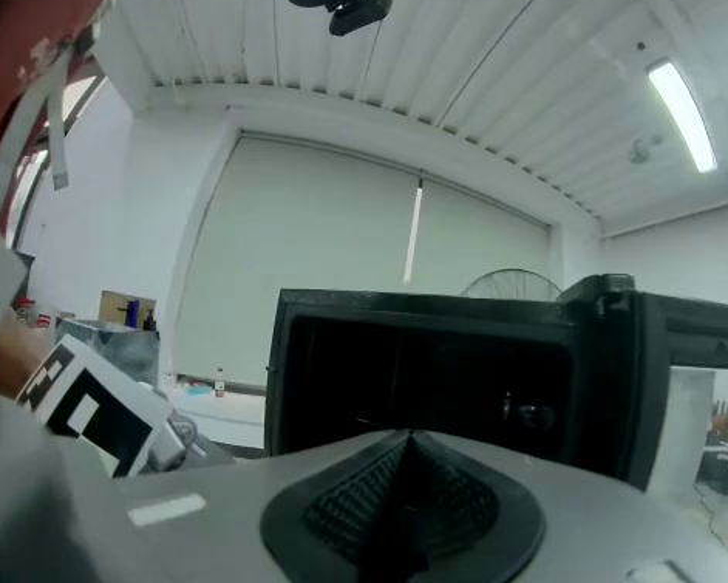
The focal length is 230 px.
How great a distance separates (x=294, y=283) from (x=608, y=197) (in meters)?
3.43

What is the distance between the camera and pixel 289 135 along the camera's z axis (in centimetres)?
195.0

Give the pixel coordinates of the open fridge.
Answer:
(432, 378)

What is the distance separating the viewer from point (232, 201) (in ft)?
5.96

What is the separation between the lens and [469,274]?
205.0 centimetres

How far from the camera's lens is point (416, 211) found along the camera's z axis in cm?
204.1

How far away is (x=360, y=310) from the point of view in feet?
0.81

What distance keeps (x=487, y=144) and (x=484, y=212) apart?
0.68 metres

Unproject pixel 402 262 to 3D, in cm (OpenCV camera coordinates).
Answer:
(32.4, -25.5, 197.8)

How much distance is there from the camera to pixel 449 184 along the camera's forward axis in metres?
2.12

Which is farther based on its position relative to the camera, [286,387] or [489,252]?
[489,252]

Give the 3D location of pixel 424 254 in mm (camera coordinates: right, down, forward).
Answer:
(524, -336, 2013)

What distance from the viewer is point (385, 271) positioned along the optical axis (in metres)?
1.95

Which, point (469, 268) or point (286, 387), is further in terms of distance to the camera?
point (469, 268)

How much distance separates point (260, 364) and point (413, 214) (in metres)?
1.78

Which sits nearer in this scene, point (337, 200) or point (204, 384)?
point (204, 384)

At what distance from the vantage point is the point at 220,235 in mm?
1764

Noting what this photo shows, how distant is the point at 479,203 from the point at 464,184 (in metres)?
0.25
